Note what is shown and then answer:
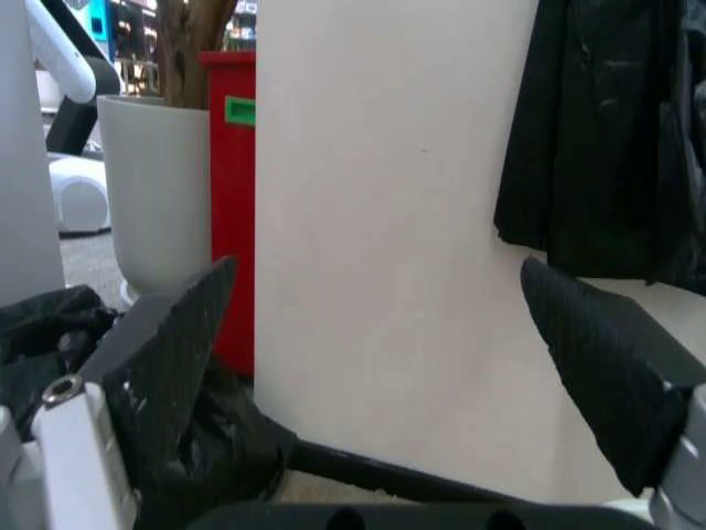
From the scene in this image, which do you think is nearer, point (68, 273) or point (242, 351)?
point (242, 351)

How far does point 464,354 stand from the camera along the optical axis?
1.959 feet

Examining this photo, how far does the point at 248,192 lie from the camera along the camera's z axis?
2.475ft

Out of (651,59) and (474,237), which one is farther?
(474,237)

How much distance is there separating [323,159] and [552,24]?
1.110 ft

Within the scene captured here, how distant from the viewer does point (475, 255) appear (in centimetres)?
56.0

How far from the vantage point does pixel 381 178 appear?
1.847 feet

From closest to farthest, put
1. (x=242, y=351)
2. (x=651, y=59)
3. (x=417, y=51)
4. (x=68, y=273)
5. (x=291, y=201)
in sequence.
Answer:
1. (x=651, y=59)
2. (x=417, y=51)
3. (x=291, y=201)
4. (x=242, y=351)
5. (x=68, y=273)

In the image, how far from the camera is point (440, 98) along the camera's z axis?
0.521 metres

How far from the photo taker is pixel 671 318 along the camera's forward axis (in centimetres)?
51.9

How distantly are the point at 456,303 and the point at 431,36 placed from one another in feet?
0.992

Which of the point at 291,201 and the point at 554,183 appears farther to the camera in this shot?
the point at 291,201

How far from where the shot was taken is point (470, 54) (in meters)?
0.501

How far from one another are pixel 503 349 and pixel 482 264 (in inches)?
4.44

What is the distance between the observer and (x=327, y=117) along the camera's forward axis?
0.558 metres

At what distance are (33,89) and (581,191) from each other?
106.6cm

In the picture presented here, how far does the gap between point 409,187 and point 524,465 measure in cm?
40.9

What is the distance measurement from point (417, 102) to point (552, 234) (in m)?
0.236

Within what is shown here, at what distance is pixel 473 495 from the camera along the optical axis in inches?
25.14

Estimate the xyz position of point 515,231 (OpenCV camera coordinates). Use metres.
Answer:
(0.241, -0.042, 0.523)

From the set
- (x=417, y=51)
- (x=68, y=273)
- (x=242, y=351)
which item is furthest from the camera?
(x=68, y=273)

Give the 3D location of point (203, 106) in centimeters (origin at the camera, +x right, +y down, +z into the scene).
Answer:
(-39.6, -32.9, 96.1)

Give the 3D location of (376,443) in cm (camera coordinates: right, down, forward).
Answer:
(4.8, 24.1, 66.6)
